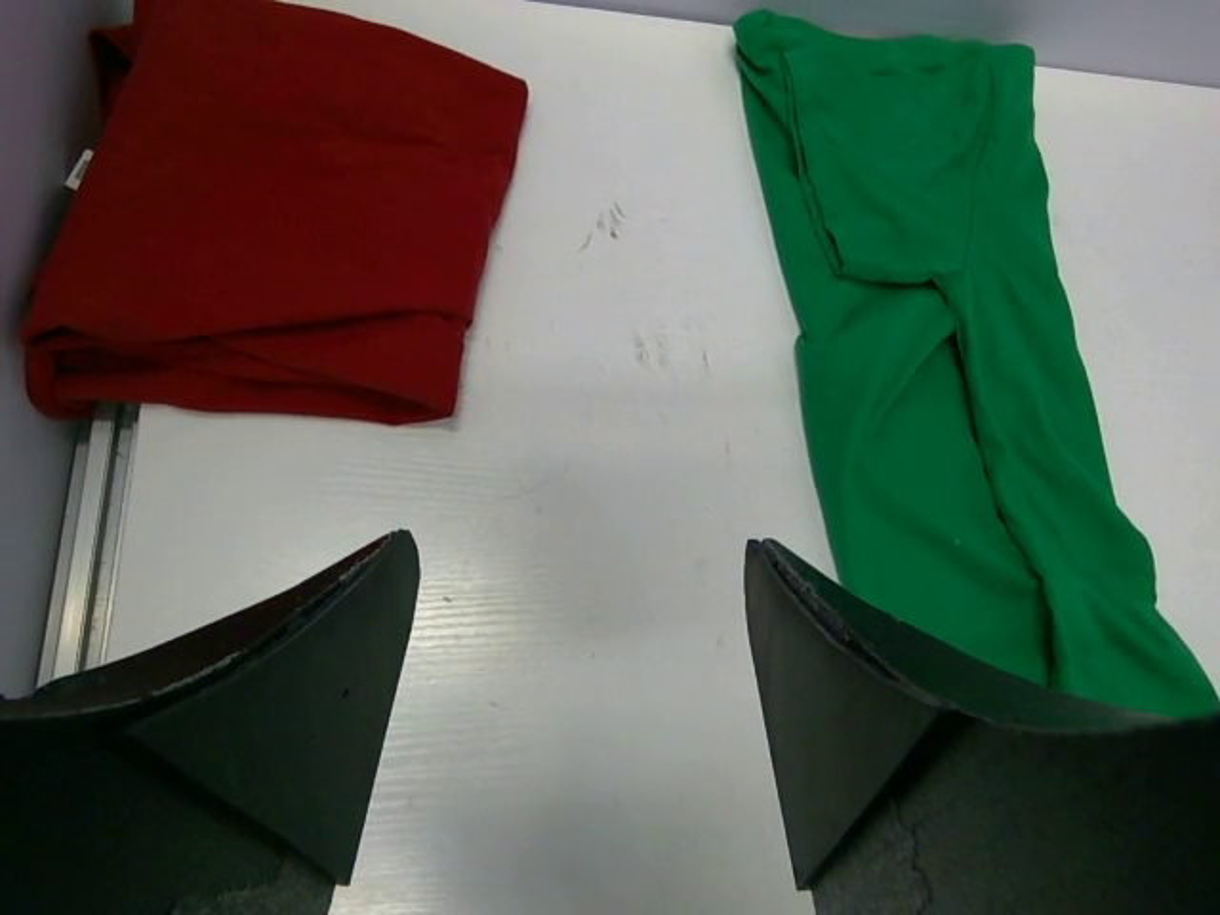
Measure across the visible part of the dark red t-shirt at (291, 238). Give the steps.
Physical span ≈ 19.9 cm
Edges: (80, 186), (480, 285)
Span in pixels = sqrt((480 - 80)^2 + (285 - 186)^2) = 412 px
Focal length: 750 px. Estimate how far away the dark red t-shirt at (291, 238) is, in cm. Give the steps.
Distance = focal length * physical span / span in pixels = 750 * 19.9 / 412 = 36.2 cm
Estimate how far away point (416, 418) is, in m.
0.39
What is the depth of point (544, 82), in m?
0.48
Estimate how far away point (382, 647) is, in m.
0.13
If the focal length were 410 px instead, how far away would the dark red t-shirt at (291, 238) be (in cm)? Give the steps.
Distance = focal length * physical span / span in pixels = 410 * 19.9 / 412 = 19.8 cm
